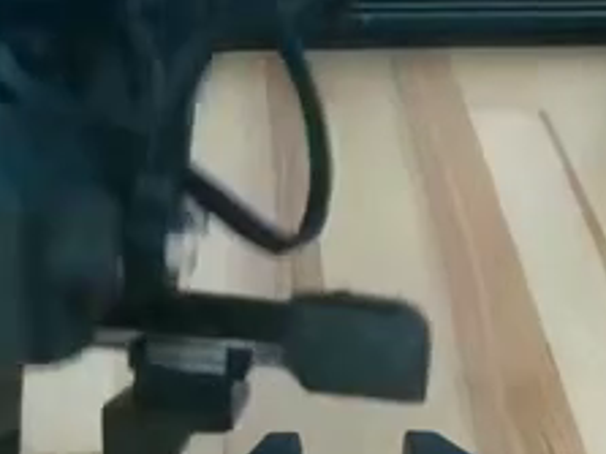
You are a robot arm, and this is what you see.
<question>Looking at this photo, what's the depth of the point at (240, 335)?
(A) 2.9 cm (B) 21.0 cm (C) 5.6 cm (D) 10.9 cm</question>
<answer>(B)</answer>
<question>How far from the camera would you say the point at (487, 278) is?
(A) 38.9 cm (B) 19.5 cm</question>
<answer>(A)</answer>
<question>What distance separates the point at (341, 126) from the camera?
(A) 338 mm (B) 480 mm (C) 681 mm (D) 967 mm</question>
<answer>(B)</answer>
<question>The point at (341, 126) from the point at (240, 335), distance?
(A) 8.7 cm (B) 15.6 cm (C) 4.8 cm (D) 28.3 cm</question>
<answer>(D)</answer>
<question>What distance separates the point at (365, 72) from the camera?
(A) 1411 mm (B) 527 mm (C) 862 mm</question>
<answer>(B)</answer>
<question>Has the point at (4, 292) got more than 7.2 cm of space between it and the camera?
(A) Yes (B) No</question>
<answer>(A)</answer>
